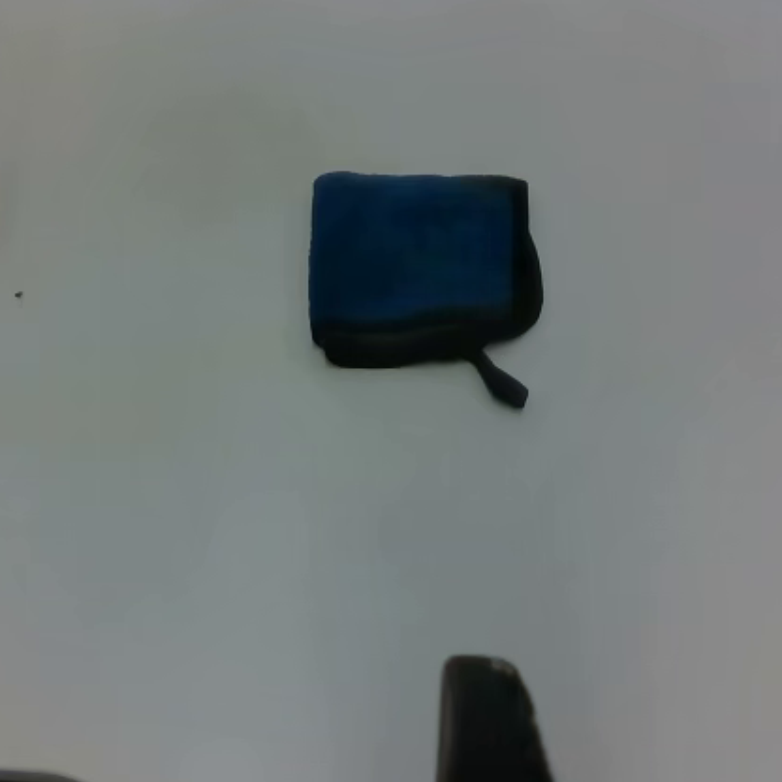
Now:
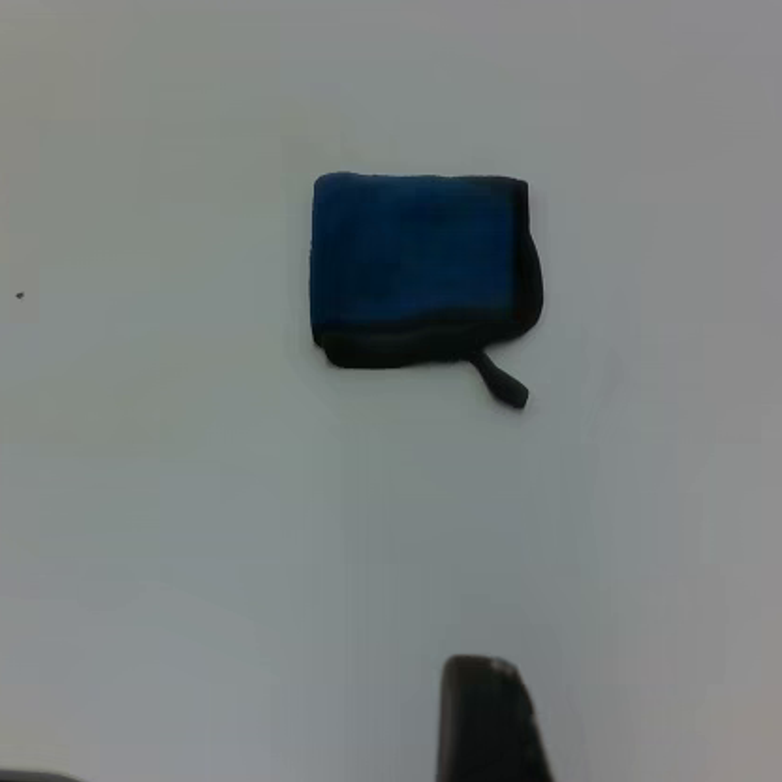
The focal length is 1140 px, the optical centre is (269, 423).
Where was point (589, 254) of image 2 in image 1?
[588, 254]
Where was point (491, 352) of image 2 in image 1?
[490, 352]
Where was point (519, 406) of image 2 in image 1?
[519, 406]
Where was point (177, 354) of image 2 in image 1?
[176, 354]
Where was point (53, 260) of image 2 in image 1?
[52, 259]
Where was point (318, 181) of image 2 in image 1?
[317, 181]
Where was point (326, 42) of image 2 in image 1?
[325, 41]
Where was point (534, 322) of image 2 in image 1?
[534, 321]
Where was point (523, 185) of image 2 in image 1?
[523, 184]
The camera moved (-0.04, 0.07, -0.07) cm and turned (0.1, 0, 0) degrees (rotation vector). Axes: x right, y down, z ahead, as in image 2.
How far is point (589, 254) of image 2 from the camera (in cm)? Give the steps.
In image 1: (588, 254)
Lens distortion: small
Corrected for the turn = (588, 254) rotated by (-0.1, 0, 0) degrees = (588, 256)
Shift in y = 256 - 254 = 2 px, too small to triangulate
Depth by eye ≈ 60.0 cm
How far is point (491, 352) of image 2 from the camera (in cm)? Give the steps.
In image 1: (490, 352)
Lens distortion: small
Corrected for the turn = (490, 352) rotated by (-0.1, 0, 0) degrees = (490, 354)
Shift in y = 354 - 352 = 2 px, too small to triangulate
Depth by eye ≈ 56.9 cm
